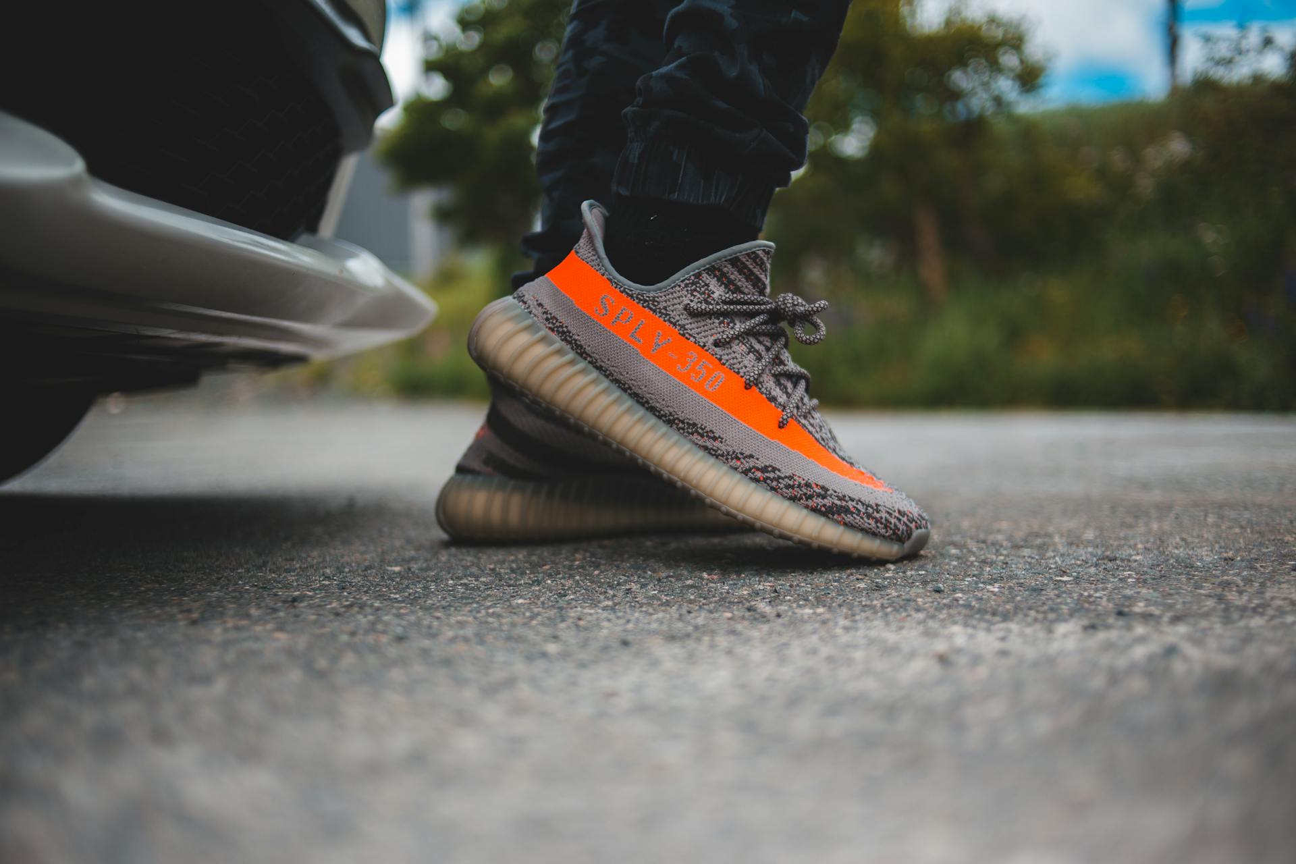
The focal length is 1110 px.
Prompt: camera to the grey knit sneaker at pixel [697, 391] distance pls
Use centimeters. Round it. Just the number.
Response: 63

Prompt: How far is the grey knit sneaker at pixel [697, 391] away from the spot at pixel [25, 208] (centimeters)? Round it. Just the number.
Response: 34

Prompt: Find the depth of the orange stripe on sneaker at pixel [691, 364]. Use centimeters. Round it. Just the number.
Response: 63

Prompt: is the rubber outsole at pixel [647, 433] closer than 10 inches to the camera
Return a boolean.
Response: False

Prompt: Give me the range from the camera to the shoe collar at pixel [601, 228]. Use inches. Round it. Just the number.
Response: 26

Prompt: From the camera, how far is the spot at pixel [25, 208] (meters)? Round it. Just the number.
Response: 0.47

